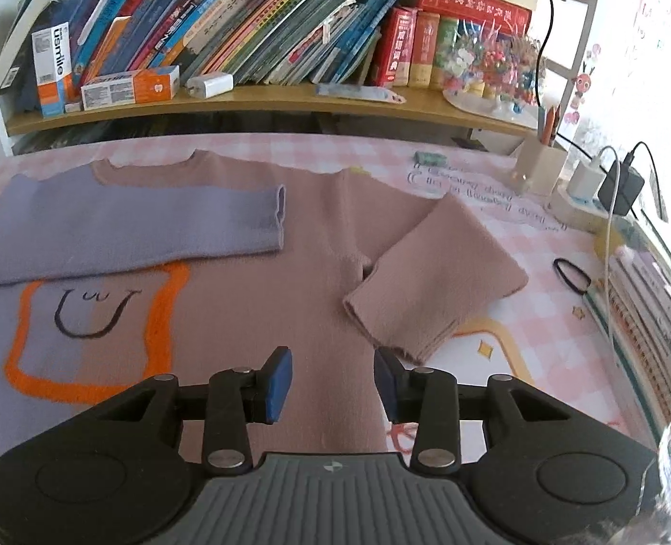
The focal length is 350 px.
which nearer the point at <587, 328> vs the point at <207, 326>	The point at <207, 326>.
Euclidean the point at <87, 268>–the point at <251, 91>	346 millimetres.
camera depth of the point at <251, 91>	453 millimetres.
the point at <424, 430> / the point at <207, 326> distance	182 millimetres.
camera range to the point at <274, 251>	272 millimetres.
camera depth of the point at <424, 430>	65 millimetres.
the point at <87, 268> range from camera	230 millimetres.
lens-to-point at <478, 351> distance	238 millimetres.
